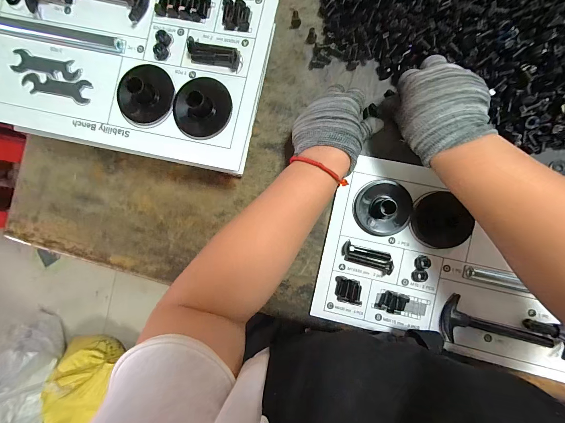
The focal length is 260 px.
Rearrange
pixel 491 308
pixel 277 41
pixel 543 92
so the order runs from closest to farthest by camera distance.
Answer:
pixel 543 92 → pixel 491 308 → pixel 277 41

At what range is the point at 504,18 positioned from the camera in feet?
0.906

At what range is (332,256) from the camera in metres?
0.359

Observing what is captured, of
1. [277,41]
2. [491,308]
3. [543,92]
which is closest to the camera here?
[543,92]

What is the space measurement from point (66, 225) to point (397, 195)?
498mm

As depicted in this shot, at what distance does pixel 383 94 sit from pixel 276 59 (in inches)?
6.31

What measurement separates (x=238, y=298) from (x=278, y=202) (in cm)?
10.7

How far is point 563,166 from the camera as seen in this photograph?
33.0 centimetres

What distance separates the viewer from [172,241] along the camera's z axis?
39.4cm

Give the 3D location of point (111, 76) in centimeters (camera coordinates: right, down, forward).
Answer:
(-21.1, -16.7, 32.5)

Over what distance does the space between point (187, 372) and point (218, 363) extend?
0.078 feet

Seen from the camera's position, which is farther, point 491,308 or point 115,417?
point 491,308

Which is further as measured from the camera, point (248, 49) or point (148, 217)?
point (148, 217)

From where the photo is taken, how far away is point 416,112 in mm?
271

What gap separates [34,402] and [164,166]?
3.976 feet

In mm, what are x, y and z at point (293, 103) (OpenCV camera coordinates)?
(15, -155, 379)

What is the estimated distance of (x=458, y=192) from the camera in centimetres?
26.4

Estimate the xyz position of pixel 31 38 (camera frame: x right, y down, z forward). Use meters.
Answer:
(-0.317, -0.219, 0.333)

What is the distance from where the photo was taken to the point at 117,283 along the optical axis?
1.193m

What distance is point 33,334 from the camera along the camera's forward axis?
1.076 metres

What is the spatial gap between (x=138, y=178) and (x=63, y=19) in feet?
0.691

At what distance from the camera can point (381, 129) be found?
1.163 ft

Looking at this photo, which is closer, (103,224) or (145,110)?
(145,110)
